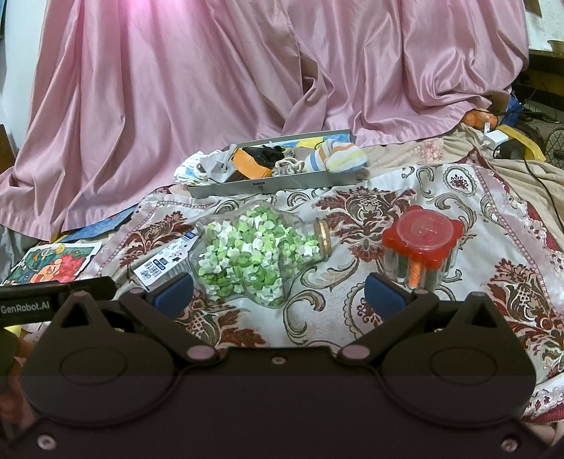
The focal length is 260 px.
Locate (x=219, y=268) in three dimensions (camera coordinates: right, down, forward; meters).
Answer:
(-0.072, 0.050, 0.274)

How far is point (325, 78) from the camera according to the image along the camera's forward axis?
26.02 inches

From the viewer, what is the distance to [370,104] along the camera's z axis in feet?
2.15

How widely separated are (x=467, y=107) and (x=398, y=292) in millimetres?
737

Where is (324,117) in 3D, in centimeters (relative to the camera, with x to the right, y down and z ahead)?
(10.2, -29.0, 70.1)

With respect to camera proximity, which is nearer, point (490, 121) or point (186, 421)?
point (186, 421)

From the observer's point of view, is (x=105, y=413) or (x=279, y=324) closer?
(x=105, y=413)

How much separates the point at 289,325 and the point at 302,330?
0.60 inches

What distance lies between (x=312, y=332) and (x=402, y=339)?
7.79 inches

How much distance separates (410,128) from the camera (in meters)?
0.61

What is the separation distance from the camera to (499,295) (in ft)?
0.71

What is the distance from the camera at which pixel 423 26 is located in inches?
19.97

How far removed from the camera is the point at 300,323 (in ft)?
0.84

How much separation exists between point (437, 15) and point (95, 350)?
0.86 metres

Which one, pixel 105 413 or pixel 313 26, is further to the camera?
pixel 313 26

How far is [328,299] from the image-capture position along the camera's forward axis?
278 millimetres

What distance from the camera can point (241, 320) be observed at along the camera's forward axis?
0.27 meters

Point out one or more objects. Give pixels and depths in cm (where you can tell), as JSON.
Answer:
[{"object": "long grey metal tray", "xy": [275, 184], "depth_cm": 48.7}, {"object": "red-lidded clear tube holder", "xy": [421, 243]}, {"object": "striped sock", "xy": [338, 158]}]
